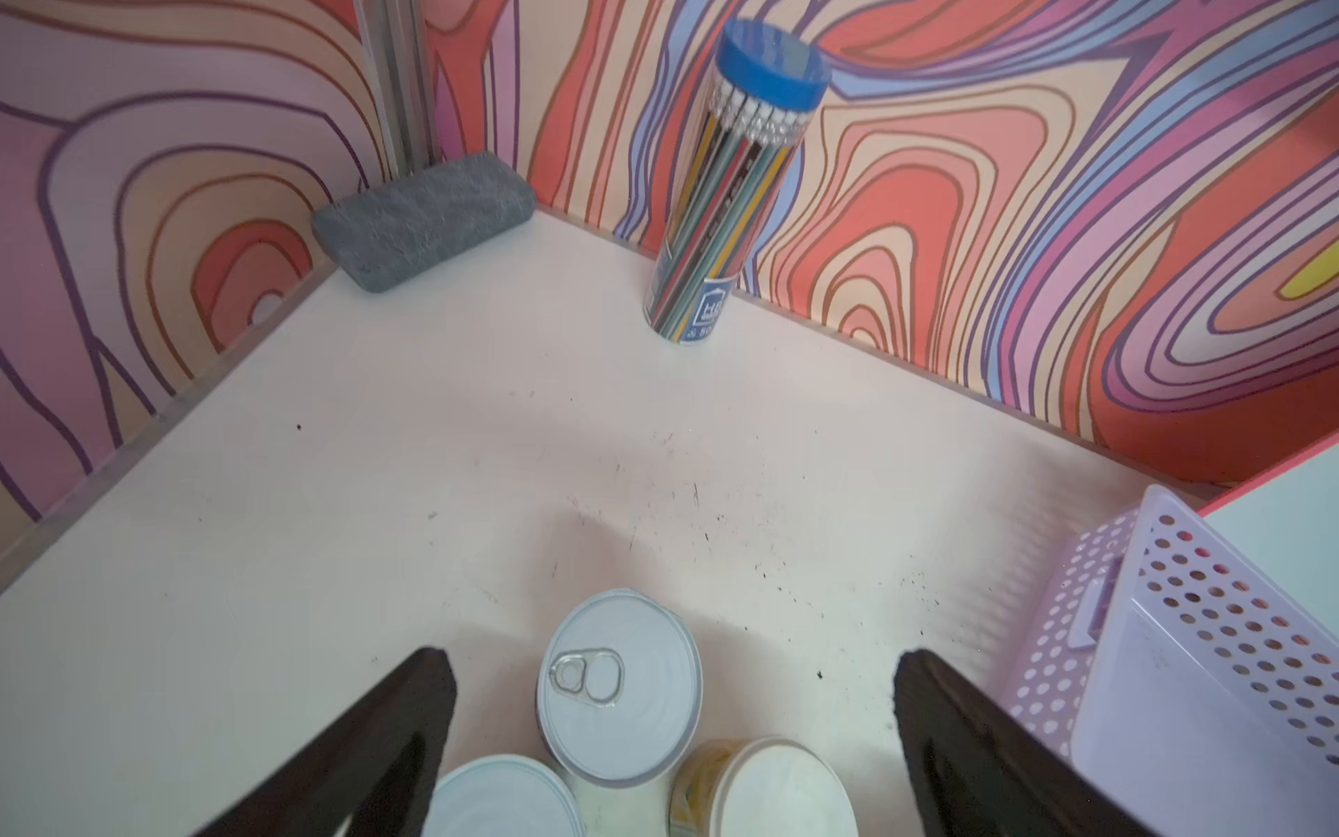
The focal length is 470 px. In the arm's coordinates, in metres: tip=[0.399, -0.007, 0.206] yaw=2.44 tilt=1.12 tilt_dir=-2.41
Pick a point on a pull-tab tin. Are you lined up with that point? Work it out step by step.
Pull-tab tin: pixel (619, 684)
Where the gripper would land if it went straight down: (584, 730)
Gap right in the image ~ 0.013 m
Gap up in the image ~ 0.017 m
Image right, in the arm's axes = (cos(yaw), sin(yaw)) = (cos(2.44), sin(2.44)) = (-0.764, 0.645)
Image up, in the arm's axes = (-sin(yaw), cos(yaw)) = (-0.645, -0.764)
Move = gap right * image right + gap up * image up = 0.013 * (-0.764, 0.645) + 0.017 * (-0.645, -0.764) = (-0.021, -0.005) m
Goal = tip + move = (0.399, -0.007) + (-0.021, -0.005) = (0.378, -0.012) m
Length of the move = sqrt((-0.021)**2 + (-0.005)**2) = 0.022 m
Lined up (within 0.02 m)? 0.022 >= 0.02, so no
